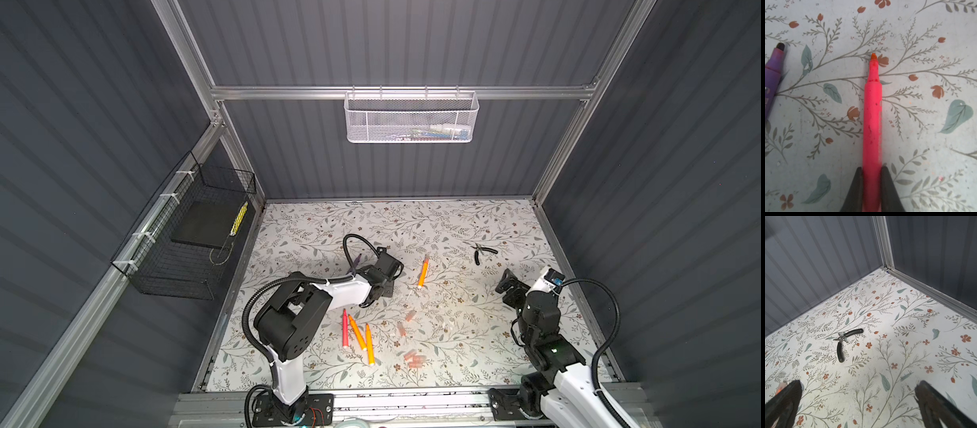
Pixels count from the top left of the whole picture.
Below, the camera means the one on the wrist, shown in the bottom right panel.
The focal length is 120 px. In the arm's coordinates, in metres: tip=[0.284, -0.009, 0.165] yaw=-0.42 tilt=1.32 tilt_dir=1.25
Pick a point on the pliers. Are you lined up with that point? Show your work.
Pliers: at (839, 352)
Going straight down, the gripper lands at: (892, 423)
Error right in the image: about -0.105 m
Error up in the image: about 0.142 m
Image right, in the arm's axes = (cos(yaw), sin(yaw)) = (cos(-0.42), sin(-0.42)) = (0.913, -0.408)
Image up, in the arm's axes = (-sin(yaw), cos(yaw)) = (0.408, 0.913)
Move = error right * image right + error up * image up = -0.105 * (0.913, -0.408) + 0.142 * (0.408, 0.913) = (-0.038, 0.172) m
New position = tip + move = (0.284, -0.009) + (-0.038, 0.172) = (0.246, 0.163) m
Length of the move = sqrt((-0.038)^2 + 0.172^2) = 0.176 m
Lined up (within 0.02 m)? 0.176 >= 0.02, so no
